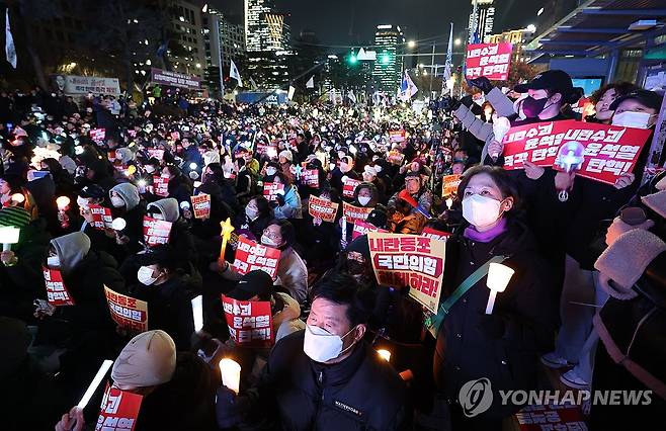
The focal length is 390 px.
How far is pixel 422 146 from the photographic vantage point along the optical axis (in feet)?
56.6

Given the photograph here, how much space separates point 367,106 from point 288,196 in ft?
172

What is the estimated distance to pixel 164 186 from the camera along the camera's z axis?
8.11m

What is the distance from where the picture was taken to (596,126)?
319 cm

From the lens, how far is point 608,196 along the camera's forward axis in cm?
329

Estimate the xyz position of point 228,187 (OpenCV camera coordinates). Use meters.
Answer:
(-2.36, -0.63, 8.72)

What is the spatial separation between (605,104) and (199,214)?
6.39 meters

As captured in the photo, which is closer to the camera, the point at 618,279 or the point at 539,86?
the point at 618,279

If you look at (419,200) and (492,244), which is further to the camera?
(419,200)

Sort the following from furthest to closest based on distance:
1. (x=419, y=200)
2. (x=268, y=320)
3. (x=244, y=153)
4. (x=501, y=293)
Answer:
(x=244, y=153) → (x=419, y=200) → (x=268, y=320) → (x=501, y=293)

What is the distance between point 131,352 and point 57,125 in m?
17.8

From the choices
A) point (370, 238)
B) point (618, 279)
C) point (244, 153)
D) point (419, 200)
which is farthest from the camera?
point (244, 153)

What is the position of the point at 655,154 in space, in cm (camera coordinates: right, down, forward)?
(244, -46, 292)

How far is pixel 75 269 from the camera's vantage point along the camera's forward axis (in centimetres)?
421

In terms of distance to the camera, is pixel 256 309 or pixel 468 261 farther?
pixel 256 309

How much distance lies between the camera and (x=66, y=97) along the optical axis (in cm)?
2103

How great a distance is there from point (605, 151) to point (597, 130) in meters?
0.19

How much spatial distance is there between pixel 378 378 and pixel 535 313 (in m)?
1.02

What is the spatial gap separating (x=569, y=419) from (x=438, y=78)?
7380cm

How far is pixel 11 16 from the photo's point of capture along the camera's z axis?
27156 mm

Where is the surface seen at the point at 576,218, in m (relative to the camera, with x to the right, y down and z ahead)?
(2.17, 0.02, 3.45)

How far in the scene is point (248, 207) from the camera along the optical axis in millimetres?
5988

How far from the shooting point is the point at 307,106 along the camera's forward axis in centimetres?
4825
